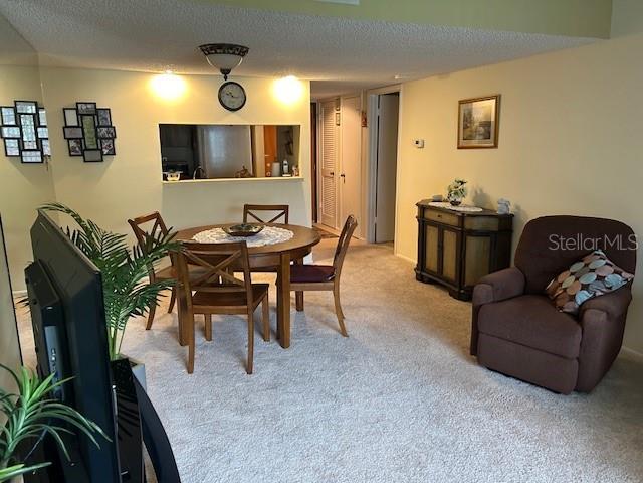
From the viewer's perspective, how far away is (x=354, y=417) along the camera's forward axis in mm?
2453

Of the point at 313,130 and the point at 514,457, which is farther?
the point at 313,130

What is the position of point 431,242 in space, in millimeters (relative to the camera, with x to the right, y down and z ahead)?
(1111, 5, 4637)

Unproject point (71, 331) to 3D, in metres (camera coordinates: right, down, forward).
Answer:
(-0.49, 0.17, 0.89)

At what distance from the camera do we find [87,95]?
4336mm

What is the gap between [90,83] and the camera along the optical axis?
14.2 ft

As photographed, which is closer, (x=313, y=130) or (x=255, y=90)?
(x=255, y=90)

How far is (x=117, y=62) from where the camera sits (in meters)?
3.91

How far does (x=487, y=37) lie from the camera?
296cm

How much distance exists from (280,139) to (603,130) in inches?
129

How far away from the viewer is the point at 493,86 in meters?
4.16

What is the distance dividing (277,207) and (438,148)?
74.5 inches

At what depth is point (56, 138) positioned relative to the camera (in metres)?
4.29

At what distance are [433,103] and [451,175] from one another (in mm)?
841

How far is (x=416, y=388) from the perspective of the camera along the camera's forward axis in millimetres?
2725

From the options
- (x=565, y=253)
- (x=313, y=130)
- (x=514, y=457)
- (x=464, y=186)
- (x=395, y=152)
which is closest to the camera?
(x=514, y=457)

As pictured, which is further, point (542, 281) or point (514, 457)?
point (542, 281)

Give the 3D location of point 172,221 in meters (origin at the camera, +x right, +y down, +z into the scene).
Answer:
(-1.59, -0.21, 4.90)

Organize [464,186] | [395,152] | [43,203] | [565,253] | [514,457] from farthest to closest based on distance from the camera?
[395,152]
[464,186]
[43,203]
[565,253]
[514,457]

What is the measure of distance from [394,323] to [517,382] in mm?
1131

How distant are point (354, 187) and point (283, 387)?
4.35m

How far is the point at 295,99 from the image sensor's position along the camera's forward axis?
5.11 m

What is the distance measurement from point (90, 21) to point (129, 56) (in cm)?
110
